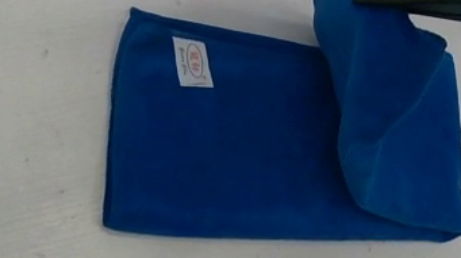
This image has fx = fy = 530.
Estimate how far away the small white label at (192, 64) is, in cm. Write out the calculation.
True size ~ 3.5 cm
Edges: (189, 40), (196, 86)
Size in the image = sqrt((196 - 189)**2 + (86 - 40)**2) = 47 px
Depth = focal length * true size / size in the image = 530 * 3.5 / 47 = 39.5 cm
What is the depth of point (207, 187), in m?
0.35
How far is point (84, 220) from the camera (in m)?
0.33
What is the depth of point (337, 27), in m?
0.29
